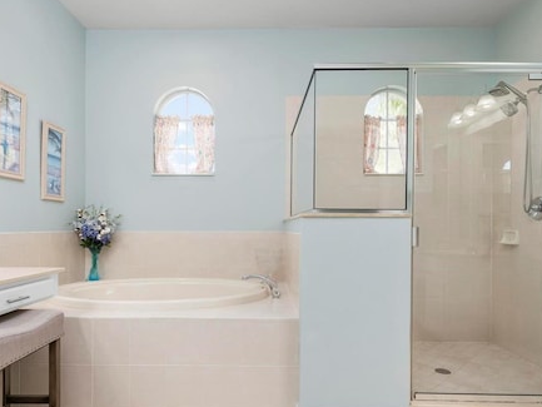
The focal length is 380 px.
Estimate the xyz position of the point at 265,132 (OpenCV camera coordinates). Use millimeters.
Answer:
(-48, -626, 3351)

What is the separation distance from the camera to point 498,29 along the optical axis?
3366 mm

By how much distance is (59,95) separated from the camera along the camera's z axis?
290 centimetres

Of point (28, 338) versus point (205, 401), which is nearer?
point (28, 338)

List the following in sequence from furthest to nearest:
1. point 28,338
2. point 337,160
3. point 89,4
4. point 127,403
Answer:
1. point 89,4
2. point 337,160
3. point 127,403
4. point 28,338

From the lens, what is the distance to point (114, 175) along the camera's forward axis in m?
3.30

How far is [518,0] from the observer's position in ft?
9.87

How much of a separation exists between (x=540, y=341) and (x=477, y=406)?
0.49 meters

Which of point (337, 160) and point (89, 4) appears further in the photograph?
point (89, 4)

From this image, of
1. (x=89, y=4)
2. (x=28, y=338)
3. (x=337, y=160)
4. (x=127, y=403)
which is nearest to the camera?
(x=28, y=338)

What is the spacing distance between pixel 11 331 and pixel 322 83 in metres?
1.85

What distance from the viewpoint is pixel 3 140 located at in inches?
86.9

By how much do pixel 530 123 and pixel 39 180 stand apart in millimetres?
3078

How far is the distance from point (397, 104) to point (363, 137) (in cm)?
46

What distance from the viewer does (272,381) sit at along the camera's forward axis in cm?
191

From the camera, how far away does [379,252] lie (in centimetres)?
189

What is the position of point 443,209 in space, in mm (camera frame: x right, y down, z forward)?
(921, 37, 2037)

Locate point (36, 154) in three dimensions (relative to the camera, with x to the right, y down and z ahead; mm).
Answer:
(-1639, -339, 2592)

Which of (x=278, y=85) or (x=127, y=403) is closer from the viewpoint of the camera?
(x=127, y=403)

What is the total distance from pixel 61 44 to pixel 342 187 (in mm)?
2470

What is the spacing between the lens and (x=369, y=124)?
99.1 inches

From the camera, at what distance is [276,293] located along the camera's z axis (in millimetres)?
2446

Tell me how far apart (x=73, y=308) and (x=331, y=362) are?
144 centimetres
